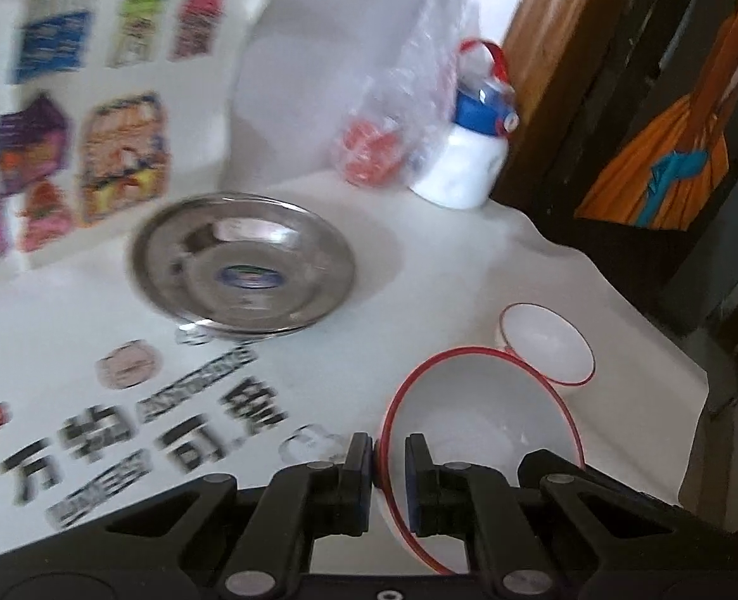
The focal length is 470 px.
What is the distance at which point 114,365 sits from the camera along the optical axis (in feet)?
0.873

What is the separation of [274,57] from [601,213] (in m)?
0.784

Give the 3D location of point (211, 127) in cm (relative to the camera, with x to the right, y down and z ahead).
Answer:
(-13.4, -14.8, 36.9)

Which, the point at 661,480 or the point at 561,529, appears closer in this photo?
the point at 561,529

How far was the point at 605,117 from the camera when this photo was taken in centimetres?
69.6

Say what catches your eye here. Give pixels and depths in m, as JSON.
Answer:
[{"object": "steel plate", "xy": [246, 263], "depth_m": 0.357}, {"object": "white table cover", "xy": [436, 251], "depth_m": 0.461}]

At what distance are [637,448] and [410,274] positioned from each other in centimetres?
25.3

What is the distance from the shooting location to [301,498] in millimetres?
85

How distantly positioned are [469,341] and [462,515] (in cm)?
29.0

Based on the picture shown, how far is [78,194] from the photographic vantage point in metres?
0.301

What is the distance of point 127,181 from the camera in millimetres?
330

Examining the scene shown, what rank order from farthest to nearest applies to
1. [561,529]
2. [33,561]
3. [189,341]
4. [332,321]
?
[332,321] > [189,341] > [561,529] > [33,561]

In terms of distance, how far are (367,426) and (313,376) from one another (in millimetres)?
49

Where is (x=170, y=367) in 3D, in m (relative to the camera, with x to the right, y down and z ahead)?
(-0.126, 0.041, 0.280)

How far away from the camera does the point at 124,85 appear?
0.282 m

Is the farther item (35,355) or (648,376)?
(648,376)

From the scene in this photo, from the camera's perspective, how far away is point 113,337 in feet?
0.922

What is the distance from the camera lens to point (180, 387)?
27.1cm
